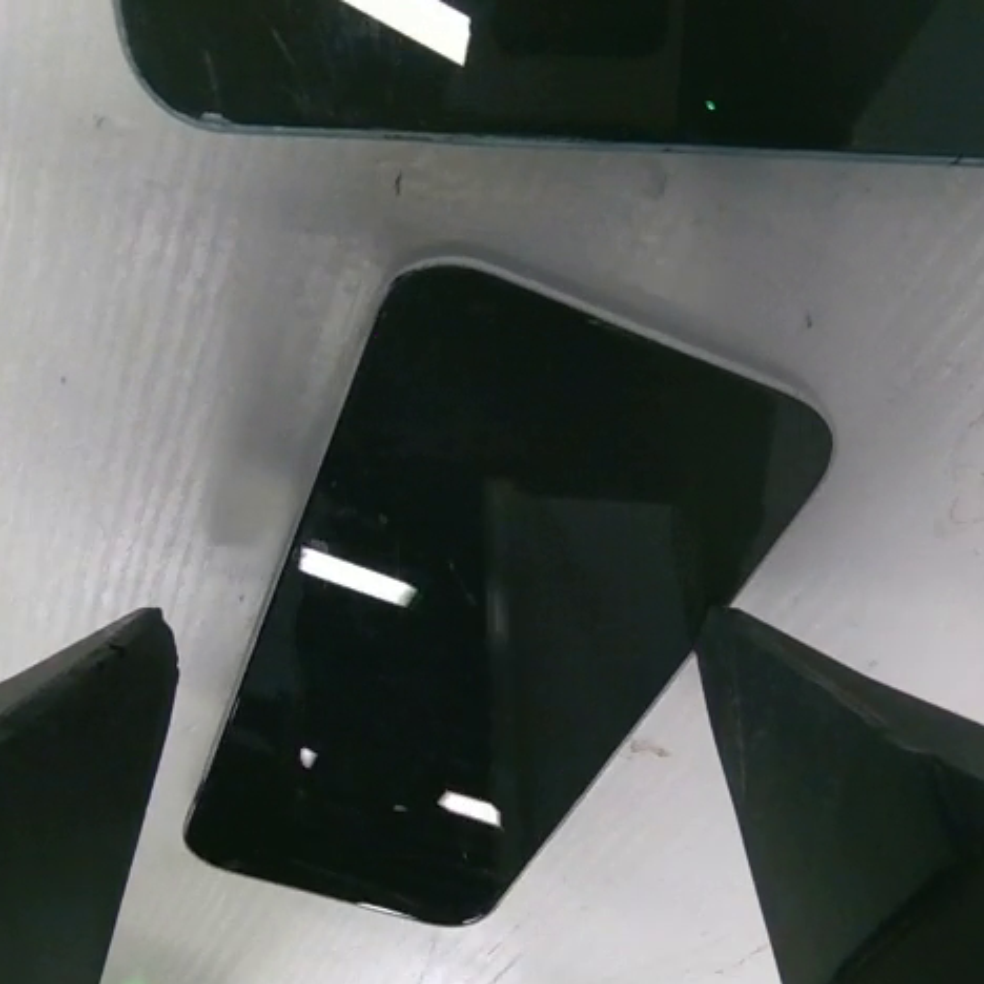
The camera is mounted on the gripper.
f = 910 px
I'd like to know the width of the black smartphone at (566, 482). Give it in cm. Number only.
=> 7.6
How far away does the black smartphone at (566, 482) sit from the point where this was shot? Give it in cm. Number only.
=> 15.0
